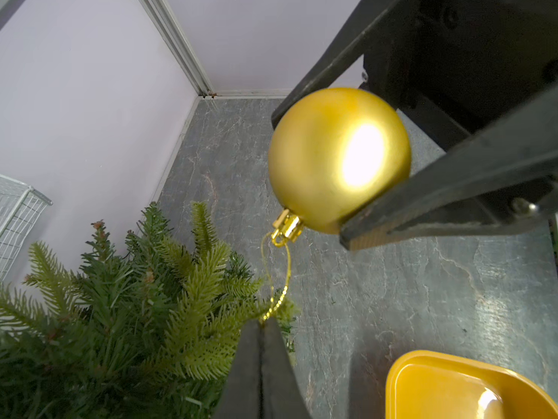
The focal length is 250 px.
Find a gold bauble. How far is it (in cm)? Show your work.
Location: (339, 155)
Endpoints: (268, 166), (410, 154)
Span in pixels = √((410 - 268)² + (166 - 154)²) = 143 px
Physical span ≈ 5.0 cm
Depth = focal length · physical span / span in pixels = 250 · 5.0 / 143 = 8.7 cm
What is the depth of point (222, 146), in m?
0.618
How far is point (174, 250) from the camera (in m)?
0.235
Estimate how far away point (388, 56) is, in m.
0.105
